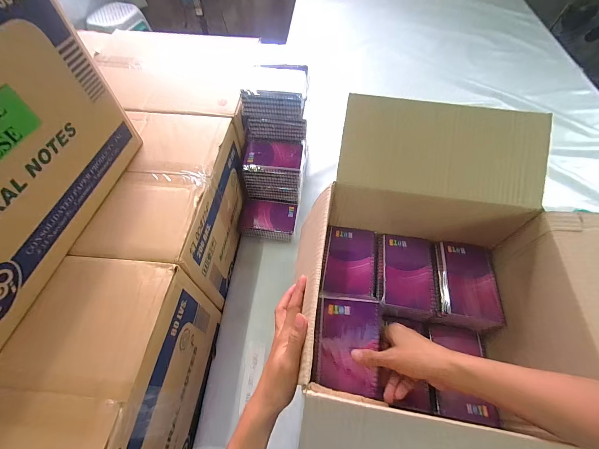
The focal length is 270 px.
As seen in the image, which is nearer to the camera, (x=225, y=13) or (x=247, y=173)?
(x=247, y=173)

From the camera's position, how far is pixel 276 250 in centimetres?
67.2

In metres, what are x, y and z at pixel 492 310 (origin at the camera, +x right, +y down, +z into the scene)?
(0.307, 0.137, 0.427)

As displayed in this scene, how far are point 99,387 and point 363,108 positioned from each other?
48.8 cm

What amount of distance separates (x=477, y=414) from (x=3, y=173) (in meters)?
0.69

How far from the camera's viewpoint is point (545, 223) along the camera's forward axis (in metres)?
0.38

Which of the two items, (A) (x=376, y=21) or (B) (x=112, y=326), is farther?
(A) (x=376, y=21)

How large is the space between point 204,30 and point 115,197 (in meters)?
2.35

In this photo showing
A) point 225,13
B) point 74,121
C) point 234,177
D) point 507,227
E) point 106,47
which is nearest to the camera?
point 74,121

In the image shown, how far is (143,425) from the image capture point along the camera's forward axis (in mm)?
323

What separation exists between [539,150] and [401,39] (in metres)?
1.32

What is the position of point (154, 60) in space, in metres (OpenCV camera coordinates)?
(-0.389, -0.439, 0.719)

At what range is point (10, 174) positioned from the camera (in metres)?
0.31

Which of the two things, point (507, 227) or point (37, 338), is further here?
point (507, 227)

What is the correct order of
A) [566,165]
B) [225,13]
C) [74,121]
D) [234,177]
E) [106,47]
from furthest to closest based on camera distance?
1. [225,13]
2. [566,165]
3. [106,47]
4. [234,177]
5. [74,121]

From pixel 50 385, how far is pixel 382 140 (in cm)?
52.1

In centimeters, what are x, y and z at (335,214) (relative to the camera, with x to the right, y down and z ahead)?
(6.3, -1.7, 47.2)

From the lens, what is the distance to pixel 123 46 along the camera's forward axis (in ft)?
2.48

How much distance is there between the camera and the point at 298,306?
34.7 cm

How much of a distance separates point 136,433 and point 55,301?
0.664 ft

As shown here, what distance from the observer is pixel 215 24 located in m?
2.17

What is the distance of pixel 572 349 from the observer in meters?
0.31

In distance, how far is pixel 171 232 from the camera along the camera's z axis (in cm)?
41.5
